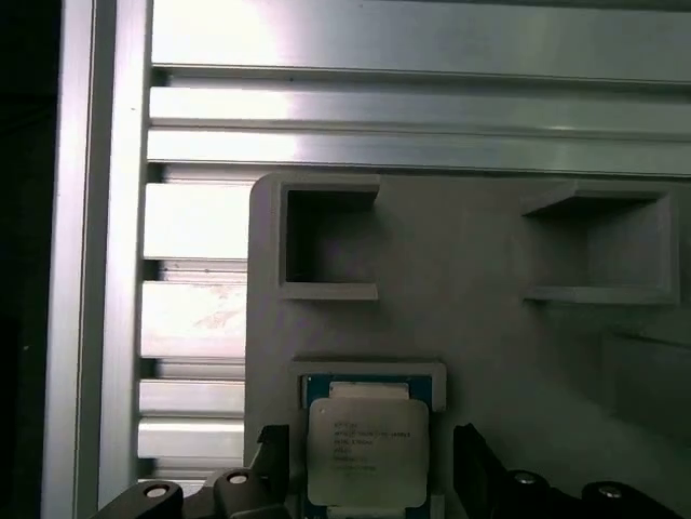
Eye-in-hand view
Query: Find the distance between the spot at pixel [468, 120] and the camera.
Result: Approximately 17.8 cm.
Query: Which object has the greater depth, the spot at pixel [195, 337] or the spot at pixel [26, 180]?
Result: The spot at pixel [26, 180].
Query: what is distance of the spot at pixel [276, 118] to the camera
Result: Approximately 17.7 cm.
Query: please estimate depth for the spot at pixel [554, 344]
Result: Approximately 16.9 cm.
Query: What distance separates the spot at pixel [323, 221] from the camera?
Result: Approximately 17.0 cm.
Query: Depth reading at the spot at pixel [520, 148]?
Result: Approximately 17.8 cm.
